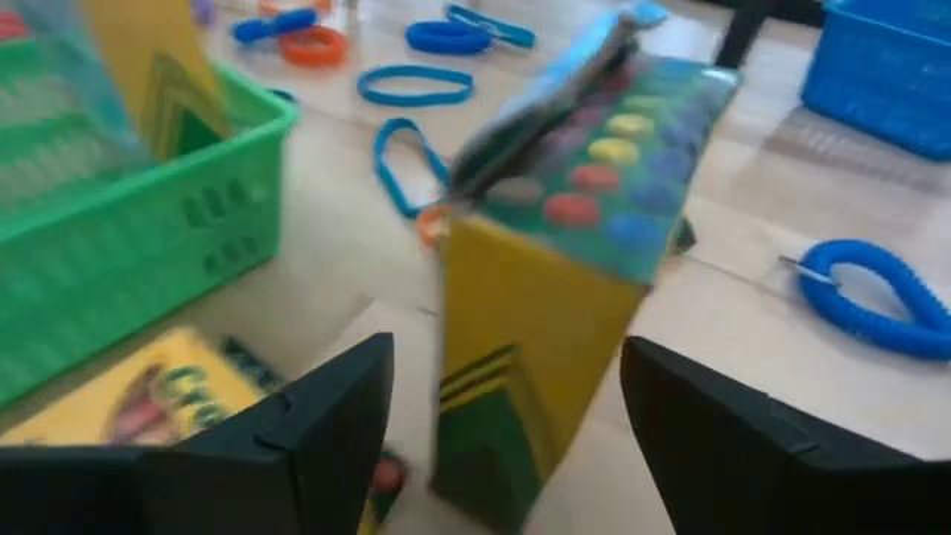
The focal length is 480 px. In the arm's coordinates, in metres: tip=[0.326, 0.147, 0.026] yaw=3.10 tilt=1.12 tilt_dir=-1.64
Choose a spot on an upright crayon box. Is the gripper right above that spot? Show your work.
Upright crayon box: at (557, 283)
Where the gripper would land: (501, 434)
Gap right in the image: about -0.003 m
Gap up in the image: about -0.023 m (measured in the arm's xy plane; from this camera angle, the point appears above the landing spot)
Image right, in the arm's axes = (cos(yaw), sin(yaw)) = (cos(3.10), sin(3.10)) = (-0.999, 0.042)
Image up, in the arm's axes = (-sin(yaw), cos(yaw)) = (-0.042, -0.999)
Move = gap right * image right + gap up * image up = -0.003 * (-0.999, 0.042) + (-0.023) * (-0.042, -0.999) = (0.004, 0.023) m
Goal = tip + move = (0.326, 0.147) + (0.004, 0.023) = (0.330, 0.170) m
Length of the move = sqrt(0.004^2 + 0.023^2) = 0.023 m
Lined up (within 0.02 m)? 0.023 >= 0.02, so no
